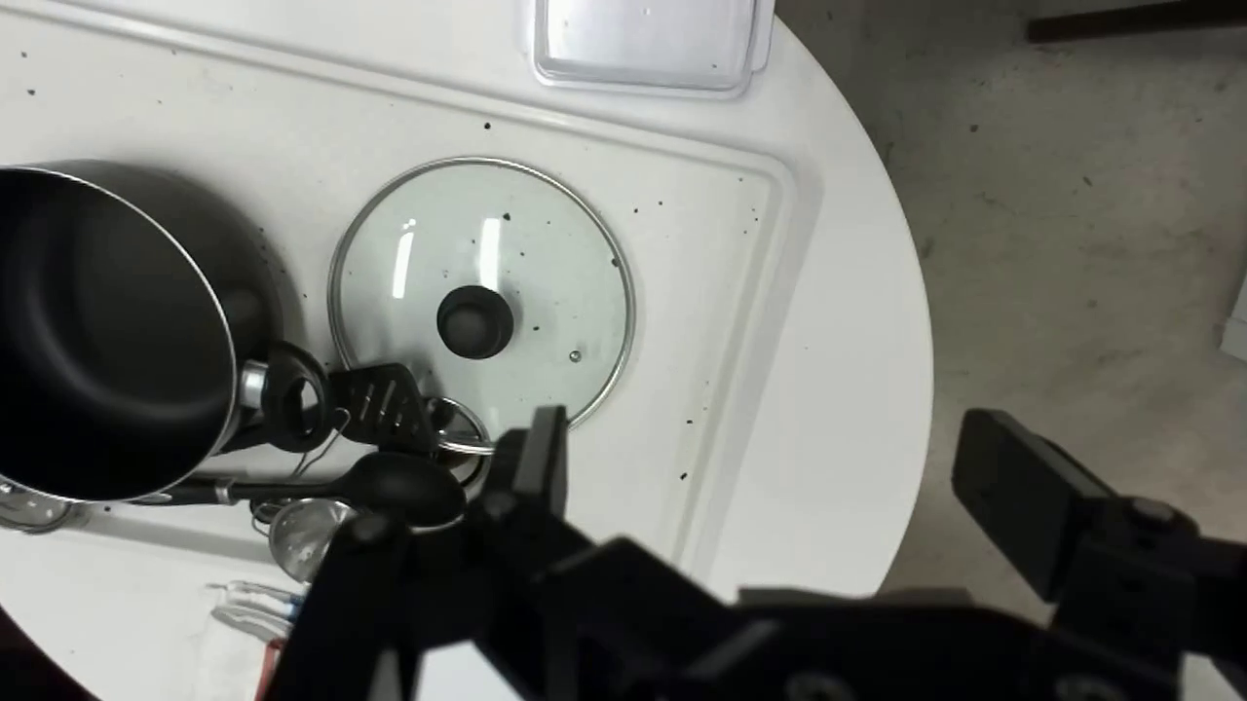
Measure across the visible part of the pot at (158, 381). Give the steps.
Physical size ≈ 23.0 cm
Opposite edges: (166, 173), (166, 487)
Size in pixels = 487 - 173 = 314 px
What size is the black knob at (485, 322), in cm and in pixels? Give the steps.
Physical size ≈ 5.7 cm
Opposite edges: (437, 322), (513, 322)
Size in pixels = 513 - 437 = 76 px
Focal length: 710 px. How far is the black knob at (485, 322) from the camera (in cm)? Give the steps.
Distance from the camera = focal length · physical size / size in pixels = 710 · 5.7 / 76 = 53.2 cm
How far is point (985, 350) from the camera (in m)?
1.383
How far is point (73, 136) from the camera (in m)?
0.542
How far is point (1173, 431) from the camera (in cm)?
142.7
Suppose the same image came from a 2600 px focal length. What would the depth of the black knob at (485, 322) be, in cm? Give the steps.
Distance from the camera = focal length · physical size / size in pixels = 2600 · 5.7 / 76 = 195.0 cm
